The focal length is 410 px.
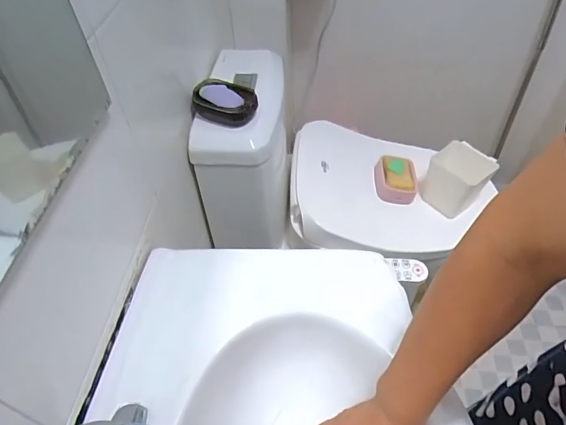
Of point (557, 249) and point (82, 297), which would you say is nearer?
point (557, 249)

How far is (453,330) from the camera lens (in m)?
0.35

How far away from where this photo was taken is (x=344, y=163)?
39.57 inches

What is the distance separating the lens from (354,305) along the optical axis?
1.703 ft

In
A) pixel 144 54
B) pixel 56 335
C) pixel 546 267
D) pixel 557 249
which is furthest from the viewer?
pixel 144 54

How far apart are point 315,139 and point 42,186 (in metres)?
0.73

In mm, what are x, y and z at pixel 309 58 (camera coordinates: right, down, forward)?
(91, -518, 1393)

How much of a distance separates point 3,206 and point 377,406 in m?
1.09

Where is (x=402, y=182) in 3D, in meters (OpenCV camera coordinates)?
(0.275, -0.069, 0.949)

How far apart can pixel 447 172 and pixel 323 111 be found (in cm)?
82.0

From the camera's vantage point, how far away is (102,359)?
489 mm

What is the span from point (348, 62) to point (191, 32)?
1.756 feet

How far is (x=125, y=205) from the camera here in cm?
71.0

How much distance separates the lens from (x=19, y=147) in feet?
3.44

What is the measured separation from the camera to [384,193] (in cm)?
95.9

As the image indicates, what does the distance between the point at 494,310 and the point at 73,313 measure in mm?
507

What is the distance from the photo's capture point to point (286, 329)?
52.0cm

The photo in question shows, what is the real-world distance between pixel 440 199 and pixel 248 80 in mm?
501

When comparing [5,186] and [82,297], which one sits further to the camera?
[5,186]

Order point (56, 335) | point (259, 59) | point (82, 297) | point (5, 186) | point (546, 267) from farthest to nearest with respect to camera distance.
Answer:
point (5, 186) > point (259, 59) > point (82, 297) > point (56, 335) > point (546, 267)

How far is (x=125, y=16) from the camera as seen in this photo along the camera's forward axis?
3.519 ft

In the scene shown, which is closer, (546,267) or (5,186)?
(546,267)

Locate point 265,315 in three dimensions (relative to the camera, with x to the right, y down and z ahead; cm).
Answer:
(-2.2, 12.8, 51.8)
